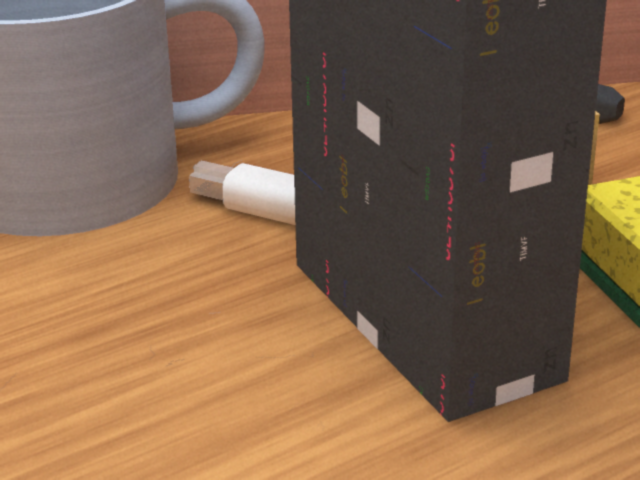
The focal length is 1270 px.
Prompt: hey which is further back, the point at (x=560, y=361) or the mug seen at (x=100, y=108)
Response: The mug seen at (x=100, y=108)

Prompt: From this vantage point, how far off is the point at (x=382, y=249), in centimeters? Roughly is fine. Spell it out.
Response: Thirty-five centimetres

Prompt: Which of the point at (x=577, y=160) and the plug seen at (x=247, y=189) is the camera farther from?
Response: The plug seen at (x=247, y=189)

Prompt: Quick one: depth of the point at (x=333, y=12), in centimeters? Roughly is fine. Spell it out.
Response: Thirty-four centimetres

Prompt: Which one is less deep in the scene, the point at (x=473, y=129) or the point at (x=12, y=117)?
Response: The point at (x=473, y=129)

